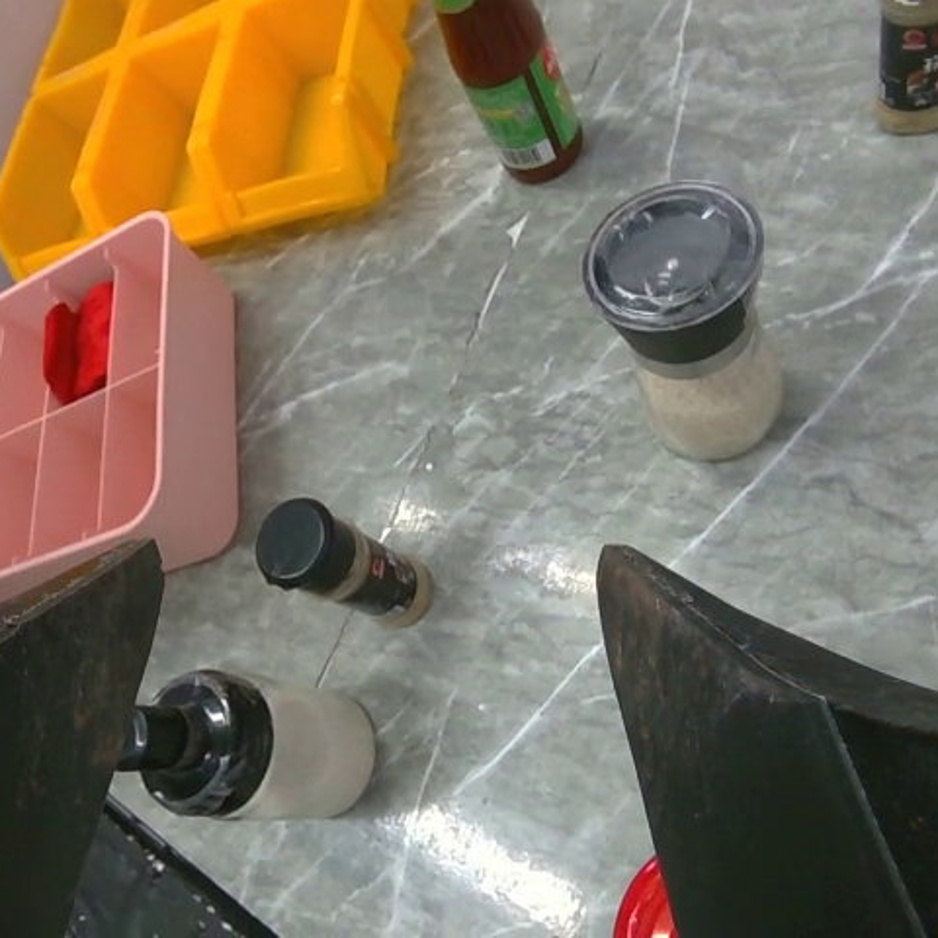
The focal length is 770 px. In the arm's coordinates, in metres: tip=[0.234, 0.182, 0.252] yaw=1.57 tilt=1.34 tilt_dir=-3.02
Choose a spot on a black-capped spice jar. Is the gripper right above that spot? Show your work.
Black-capped spice jar: pixel (311, 552)
Going straight down, the gripper lands at: (653, 708)
Offset right in the image: about -0.112 m
Offset up in the image: about 0.058 m
Image right, in the arm's axes = (cos(yaw), sin(yaw)) = (cos(1.57), sin(1.57)) = (0.001, 1.000)
Image up, in the arm's axes = (-sin(yaw), cos(yaw)) = (-1.000, 0.001)
Move = offset right * image right + offset up * image up = -0.112 * (0.001, 1.000) + 0.058 * (-1.000, 0.001) = (-0.058, -0.112) m
New position = tip + move = (0.234, 0.182) + (-0.058, -0.112) = (0.176, 0.070) m
Distance to move = sqrt((-0.058)^2 + (-0.112)^2) = 0.126 m
Lined up (within 0.02 m)? 0.126 >= 0.02, so no
